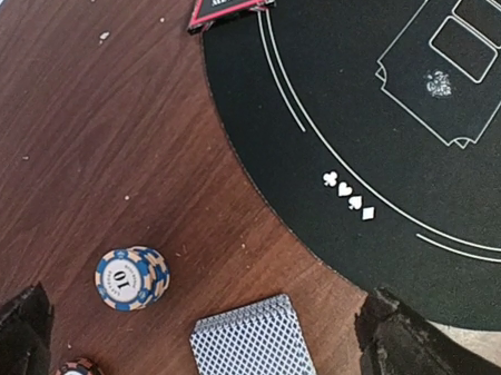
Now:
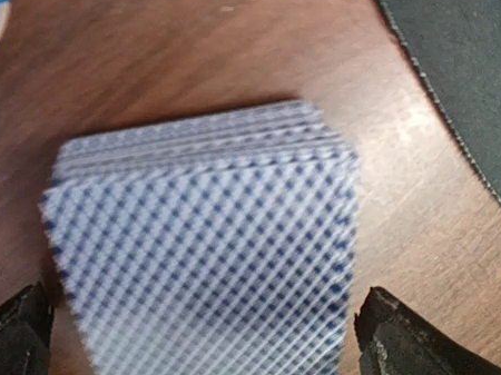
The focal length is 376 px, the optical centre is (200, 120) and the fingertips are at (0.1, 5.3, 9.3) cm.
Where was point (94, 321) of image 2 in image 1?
out of view
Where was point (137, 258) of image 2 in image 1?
[228, 359]
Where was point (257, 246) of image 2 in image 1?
[270, 351]
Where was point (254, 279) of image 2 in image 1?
[272, 364]
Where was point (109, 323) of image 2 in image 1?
out of view
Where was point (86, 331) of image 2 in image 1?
out of view
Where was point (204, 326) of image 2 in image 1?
out of view
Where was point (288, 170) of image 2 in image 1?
[275, 319]
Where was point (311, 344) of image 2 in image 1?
out of view
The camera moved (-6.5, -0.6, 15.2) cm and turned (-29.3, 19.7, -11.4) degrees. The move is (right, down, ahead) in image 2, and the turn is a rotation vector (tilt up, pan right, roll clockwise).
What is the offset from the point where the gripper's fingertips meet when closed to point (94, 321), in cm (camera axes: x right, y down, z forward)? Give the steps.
In image 1: out of view, so can't triangulate
Depth ≈ 7.8 cm
Right of the camera ≈ -2.5 cm
Down from the camera ≈ 4.8 cm
From the fingertips = (right, down, depth) - fingertips = (-2.5, 4.8, 7.8) - (0.1, 5.3, 9.3) = (-2.6, -0.5, -1.5) cm
Would the fingertips close on that exact spot? maybe
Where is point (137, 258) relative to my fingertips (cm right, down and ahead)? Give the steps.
In image 1: (228, 359)
Lens distortion: too large to triangulate
Depth ≈ 7.5 cm
Right of the camera = (x - centre x) × depth / focal length = (137 - 200) × 7.5 / 376 = -1.3 cm
Down from the camera = (y - centre y) × depth / focal length = (258 - 120) × 7.5 / 376 = 2.8 cm
From the fingertips = (right, down, depth) - fingertips = (-1.3, 2.8, 7.5) - (0.1, 5.3, 9.3) = (-1.4, -2.5, -1.8) cm
Would the fingertips close on that exact spot? no
